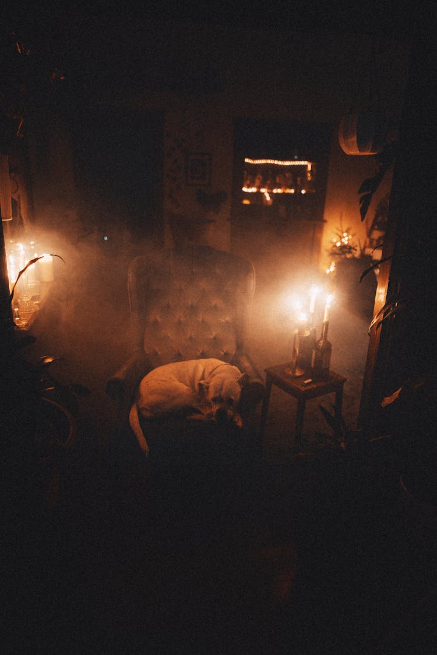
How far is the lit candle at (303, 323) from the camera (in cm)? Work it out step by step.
Edges: (304, 311), (302, 333)
True span ≈ 12.4 cm
Span in pixels = √((304 - 302)² + (333 - 311)²) = 22 px
Focal length ≈ 450 px
Depth = focal length · true span / span in pixels = 450 · 12.4 / 22 = 253.6 cm
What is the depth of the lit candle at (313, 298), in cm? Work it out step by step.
Edges: (314, 286), (310, 313)
True span ≈ 15.7 cm
Span in pixels = √((314 - 310)² + (313 - 286)²) = 27 px
Depth = focal length · true span / span in pixels = 450 · 15.7 / 27 = 261.7 cm
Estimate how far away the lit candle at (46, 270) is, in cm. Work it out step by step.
Edges: (45, 254), (46, 283)
True span ≈ 18.7 cm
Span in pixels = √((46 - 45)² + (283 - 254)²) = 29 px
Depth = focal length · true span / span in pixels = 450 · 18.7 / 29 = 290.2 cm
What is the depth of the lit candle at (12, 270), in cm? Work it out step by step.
Edges: (9, 255), (12, 284)
True span ≈ 15.5 cm
Span in pixels = √((12 - 9)² + (284 - 255)²) = 29 px
Depth = focal length · true span / span in pixels = 450 · 15.5 / 29 = 240.5 cm
